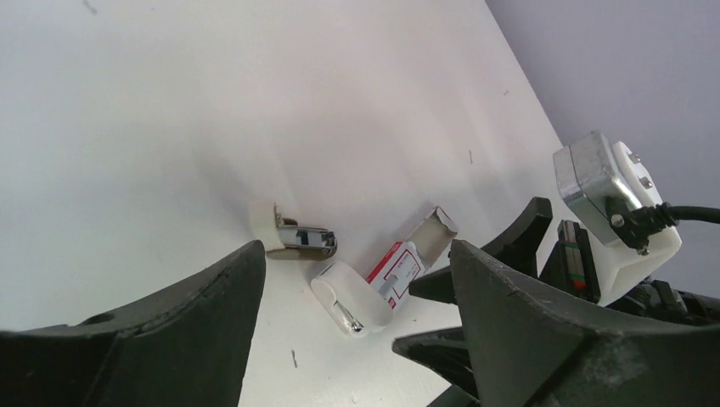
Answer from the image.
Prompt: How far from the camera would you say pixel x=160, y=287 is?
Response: about 24.0 centimeters

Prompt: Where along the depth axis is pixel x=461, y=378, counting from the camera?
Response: about 23.6 centimeters

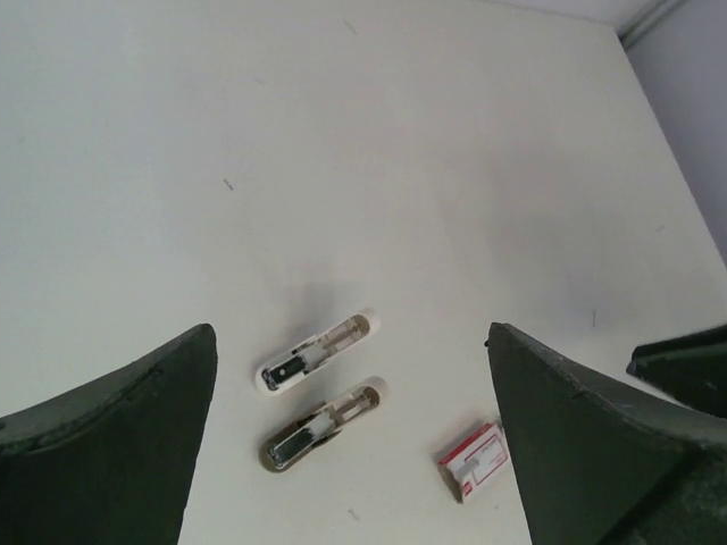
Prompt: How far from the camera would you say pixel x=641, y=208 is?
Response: about 68.3 centimeters

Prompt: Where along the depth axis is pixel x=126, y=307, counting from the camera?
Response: about 37.6 centimeters

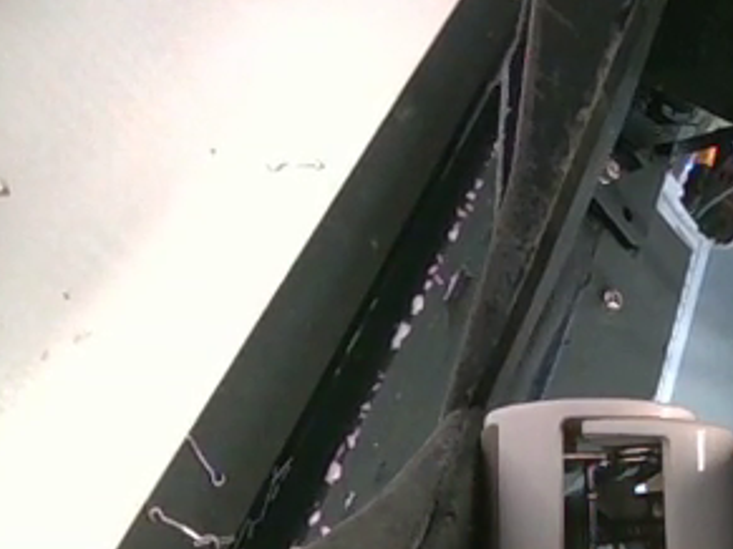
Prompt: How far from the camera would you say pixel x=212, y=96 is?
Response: about 32.5 centimeters

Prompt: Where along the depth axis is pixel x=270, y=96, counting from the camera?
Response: about 34.0 centimeters

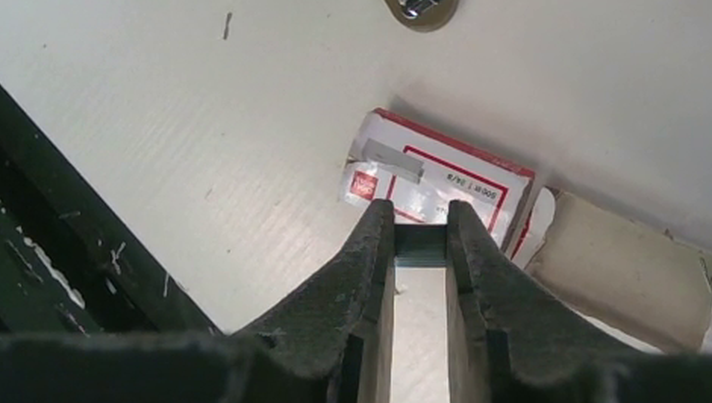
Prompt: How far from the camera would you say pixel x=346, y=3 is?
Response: about 27.0 centimeters

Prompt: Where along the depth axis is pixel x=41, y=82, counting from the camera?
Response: about 33.1 centimeters

